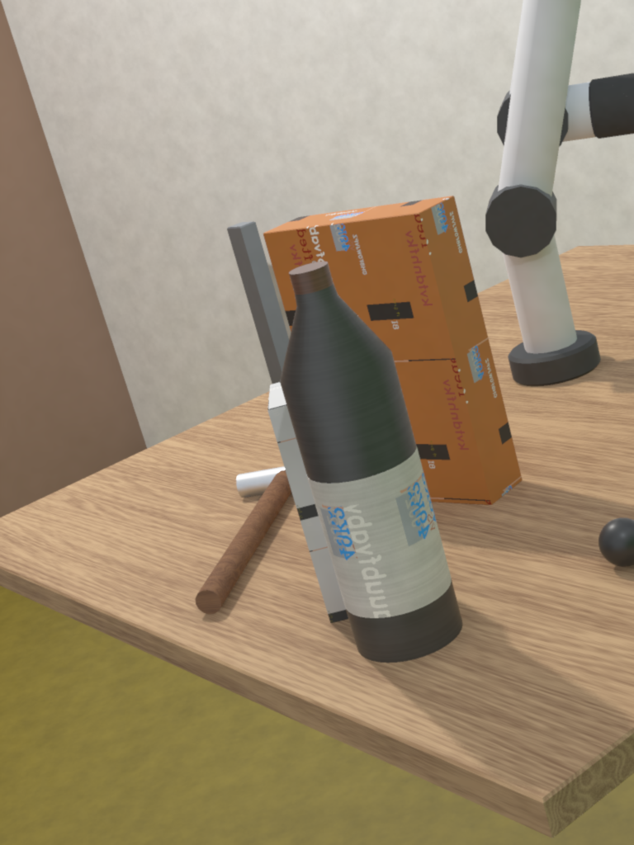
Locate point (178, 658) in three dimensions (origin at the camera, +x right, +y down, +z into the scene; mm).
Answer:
(-124, 211, 1202)

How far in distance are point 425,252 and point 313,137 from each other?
9.692ft

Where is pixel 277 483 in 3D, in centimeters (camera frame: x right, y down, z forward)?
(-4.2, 6.5, 144.7)

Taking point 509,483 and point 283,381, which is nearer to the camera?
point 283,381

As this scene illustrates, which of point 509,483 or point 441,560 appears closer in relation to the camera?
point 441,560

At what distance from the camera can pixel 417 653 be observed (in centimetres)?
104.5

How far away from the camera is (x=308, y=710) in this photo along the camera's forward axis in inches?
40.89

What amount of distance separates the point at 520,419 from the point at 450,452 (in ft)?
0.75

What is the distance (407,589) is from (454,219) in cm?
39.0

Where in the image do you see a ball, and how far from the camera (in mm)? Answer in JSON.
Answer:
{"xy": [617, 541], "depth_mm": 1078}

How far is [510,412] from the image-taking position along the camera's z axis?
1540 mm

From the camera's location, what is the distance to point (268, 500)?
1.41 meters

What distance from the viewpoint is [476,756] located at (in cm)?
89.7

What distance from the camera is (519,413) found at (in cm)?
152.8

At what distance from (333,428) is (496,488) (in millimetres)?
354

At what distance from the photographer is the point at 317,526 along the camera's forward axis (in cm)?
111.9

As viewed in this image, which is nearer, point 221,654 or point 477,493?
point 221,654

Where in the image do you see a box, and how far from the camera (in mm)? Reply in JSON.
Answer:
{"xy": [423, 329], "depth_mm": 1262}

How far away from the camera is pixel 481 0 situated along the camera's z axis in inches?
143.56
